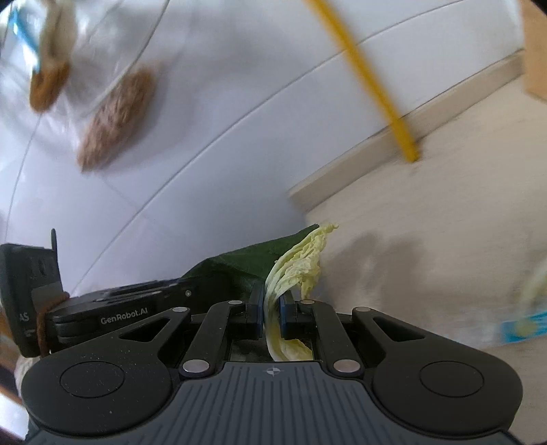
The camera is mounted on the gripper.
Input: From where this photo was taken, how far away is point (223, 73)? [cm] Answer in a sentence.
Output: The camera sees point (223, 73) at a depth of 25.2 cm.
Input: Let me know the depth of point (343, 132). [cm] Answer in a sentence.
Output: Point (343, 132) appears at a camera distance of 31.6 cm.
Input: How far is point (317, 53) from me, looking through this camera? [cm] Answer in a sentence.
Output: Measured from the camera, point (317, 53) is 24.4 cm away.
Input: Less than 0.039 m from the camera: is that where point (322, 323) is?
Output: no
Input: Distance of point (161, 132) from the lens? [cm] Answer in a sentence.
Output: The distance from the camera to point (161, 132) is 28.8 cm.
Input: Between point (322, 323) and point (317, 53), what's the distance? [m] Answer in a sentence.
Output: Taking depth into account, point (322, 323) and point (317, 53) are 0.293 m apart.
